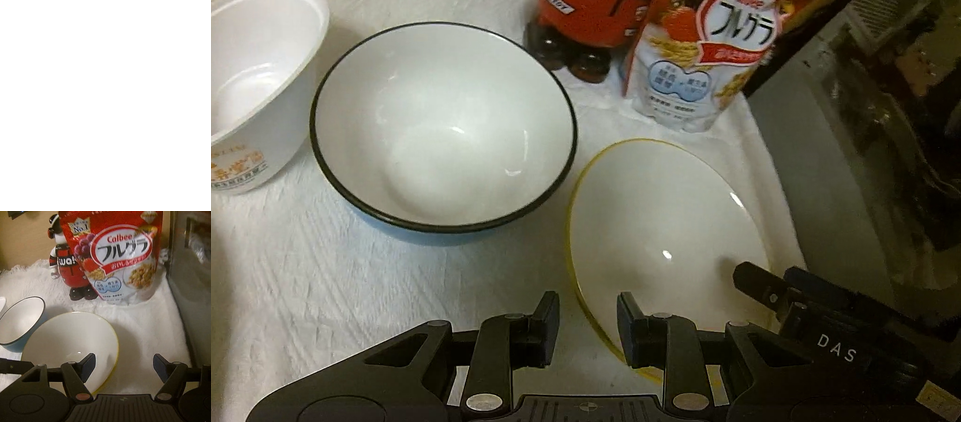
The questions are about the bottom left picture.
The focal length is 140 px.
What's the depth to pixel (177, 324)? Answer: 8.4 in.
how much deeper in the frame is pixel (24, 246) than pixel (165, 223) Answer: 5.0 in.
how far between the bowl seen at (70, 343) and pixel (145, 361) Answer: 5.1 in.
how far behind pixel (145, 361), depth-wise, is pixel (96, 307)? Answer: 5.0 in.
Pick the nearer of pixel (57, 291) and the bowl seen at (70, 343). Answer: The bowl seen at (70, 343).
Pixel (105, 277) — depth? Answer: 11.1 in.
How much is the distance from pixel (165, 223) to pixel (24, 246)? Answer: 18.0 in.
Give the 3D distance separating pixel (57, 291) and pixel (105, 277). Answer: 7.9 in.
